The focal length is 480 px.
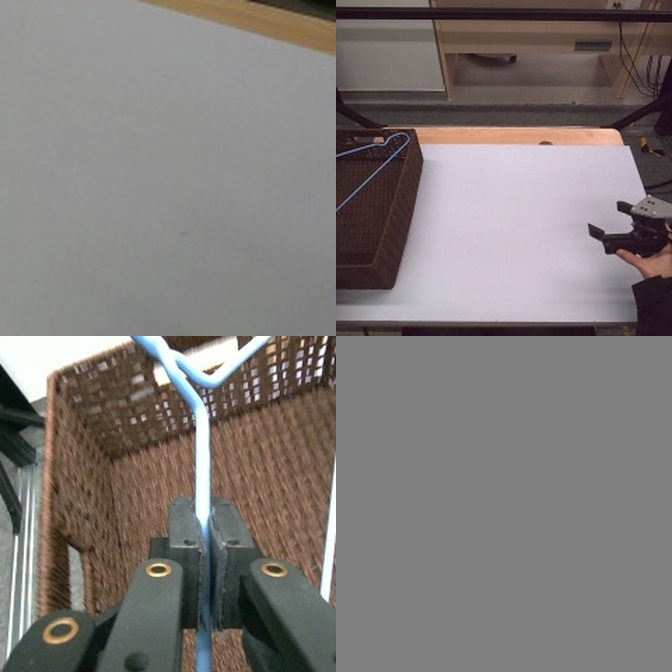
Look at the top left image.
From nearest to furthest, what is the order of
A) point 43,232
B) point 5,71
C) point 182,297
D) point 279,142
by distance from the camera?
1. point 182,297
2. point 43,232
3. point 279,142
4. point 5,71

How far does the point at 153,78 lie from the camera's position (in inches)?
14.60

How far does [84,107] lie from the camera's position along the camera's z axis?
0.339 m

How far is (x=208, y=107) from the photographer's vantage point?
349 millimetres

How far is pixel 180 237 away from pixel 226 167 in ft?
0.209

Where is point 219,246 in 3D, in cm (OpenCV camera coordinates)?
(2.6, 4.1, 26.1)

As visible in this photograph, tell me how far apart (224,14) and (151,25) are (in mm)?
85

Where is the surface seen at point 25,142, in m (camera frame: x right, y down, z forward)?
(-0.094, -0.017, 0.308)

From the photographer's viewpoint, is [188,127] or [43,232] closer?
[43,232]

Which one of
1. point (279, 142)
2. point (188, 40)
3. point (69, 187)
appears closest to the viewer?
point (69, 187)

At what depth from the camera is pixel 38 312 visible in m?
0.222

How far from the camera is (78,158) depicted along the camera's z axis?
301 millimetres

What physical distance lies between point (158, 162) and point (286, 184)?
0.076 metres

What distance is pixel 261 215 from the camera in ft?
0.915

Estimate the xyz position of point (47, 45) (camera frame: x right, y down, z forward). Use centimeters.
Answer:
(-10.2, -10.4, 39.8)

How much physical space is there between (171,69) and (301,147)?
11.7cm

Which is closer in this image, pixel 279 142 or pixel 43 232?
pixel 43 232

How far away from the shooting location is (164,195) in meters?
0.284

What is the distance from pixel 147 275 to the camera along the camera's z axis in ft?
0.800

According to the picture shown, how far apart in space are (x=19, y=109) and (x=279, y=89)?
0.189 m

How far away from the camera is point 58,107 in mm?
337

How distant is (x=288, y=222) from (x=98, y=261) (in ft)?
0.348

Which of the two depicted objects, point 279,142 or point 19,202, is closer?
point 19,202
